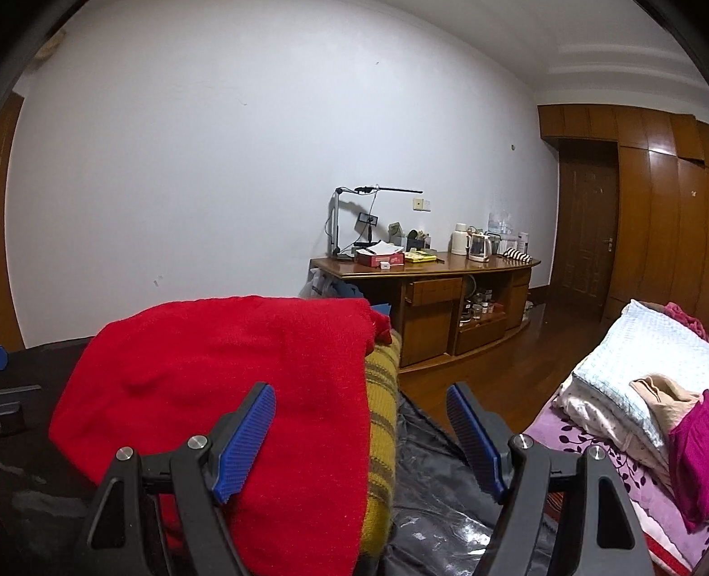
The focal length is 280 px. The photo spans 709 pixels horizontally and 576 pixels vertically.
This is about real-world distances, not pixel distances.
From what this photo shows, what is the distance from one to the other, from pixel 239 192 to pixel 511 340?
80.10 inches

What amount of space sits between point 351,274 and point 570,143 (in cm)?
341.6

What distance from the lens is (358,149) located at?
5.123 feet

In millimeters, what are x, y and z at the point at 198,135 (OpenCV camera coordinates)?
(-823, -828, 1145)

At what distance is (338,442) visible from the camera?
0.09 meters

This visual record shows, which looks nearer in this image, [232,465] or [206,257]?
[232,465]

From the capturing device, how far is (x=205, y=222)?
50.16 inches

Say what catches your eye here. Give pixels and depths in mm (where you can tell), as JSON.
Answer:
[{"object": "purple patterned cover", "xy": [627, 471]}, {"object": "red sweater", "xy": [221, 381], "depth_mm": 110}, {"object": "wooden desk", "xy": [446, 281], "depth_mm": 1377}, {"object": "yellow striped garment", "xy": [381, 426]}]

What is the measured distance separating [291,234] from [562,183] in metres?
3.47

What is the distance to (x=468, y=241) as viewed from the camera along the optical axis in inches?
74.81

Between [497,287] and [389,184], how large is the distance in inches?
40.40

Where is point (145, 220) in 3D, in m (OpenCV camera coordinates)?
(-1.085, -0.375, 1.111)

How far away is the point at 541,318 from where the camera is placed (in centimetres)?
218.6

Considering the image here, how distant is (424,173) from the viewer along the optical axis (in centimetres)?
180.7

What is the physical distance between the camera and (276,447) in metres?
0.08

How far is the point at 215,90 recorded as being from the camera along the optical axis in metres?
1.11

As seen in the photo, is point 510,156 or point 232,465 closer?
point 232,465

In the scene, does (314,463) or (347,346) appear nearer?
(314,463)
